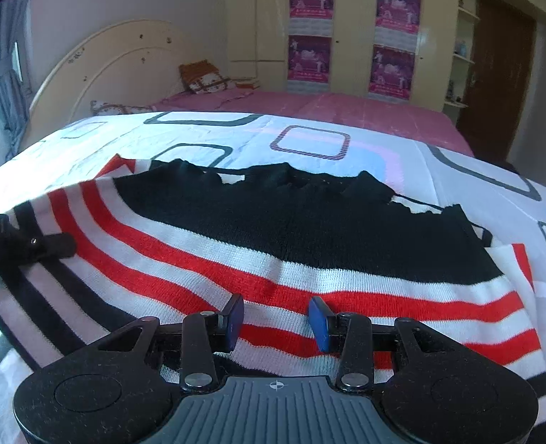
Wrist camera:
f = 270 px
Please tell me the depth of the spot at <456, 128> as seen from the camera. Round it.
130 centimetres
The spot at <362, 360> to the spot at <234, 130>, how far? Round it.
42 centimetres
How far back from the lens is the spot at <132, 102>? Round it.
129 centimetres
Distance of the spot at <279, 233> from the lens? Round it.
20 centimetres
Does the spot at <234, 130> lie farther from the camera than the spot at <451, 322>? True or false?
True
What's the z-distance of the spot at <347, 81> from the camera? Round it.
210 centimetres
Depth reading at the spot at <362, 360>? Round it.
6 centimetres
